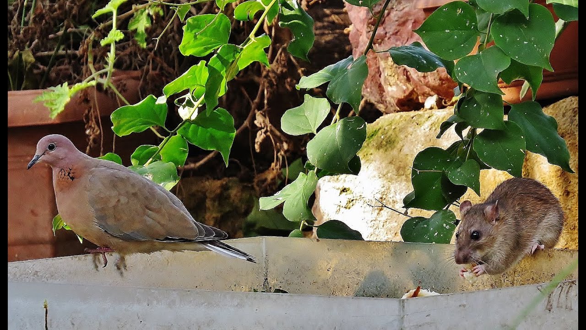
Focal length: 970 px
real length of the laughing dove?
It comes to about 22.5 cm.
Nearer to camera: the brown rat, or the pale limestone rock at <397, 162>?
That would be the brown rat.
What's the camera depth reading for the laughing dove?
About 88.5 cm from the camera.
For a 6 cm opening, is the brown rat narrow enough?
no
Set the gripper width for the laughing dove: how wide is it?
That'd be about 8.0 cm.
